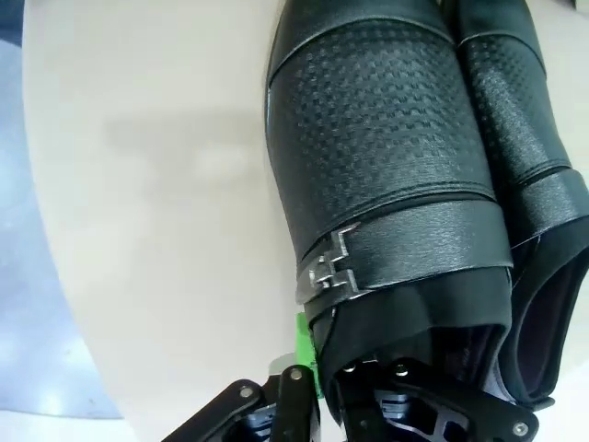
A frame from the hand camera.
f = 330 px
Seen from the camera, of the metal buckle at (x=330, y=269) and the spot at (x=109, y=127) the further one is the spot at (x=109, y=127).
